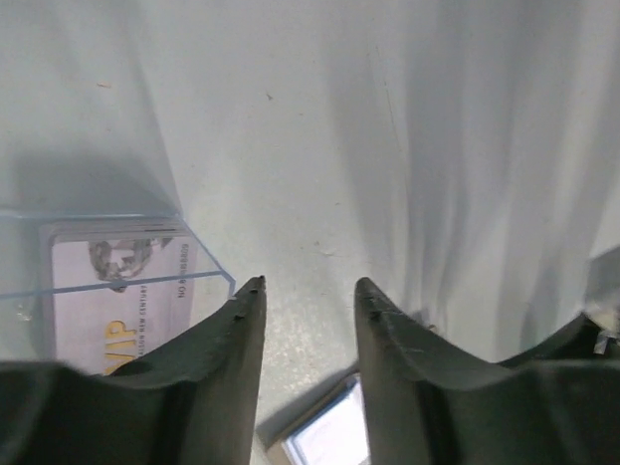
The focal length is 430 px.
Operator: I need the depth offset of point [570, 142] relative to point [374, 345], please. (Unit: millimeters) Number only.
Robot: 245
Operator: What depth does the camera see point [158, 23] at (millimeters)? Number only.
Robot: 165
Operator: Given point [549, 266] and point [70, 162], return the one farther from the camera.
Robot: point [549, 266]
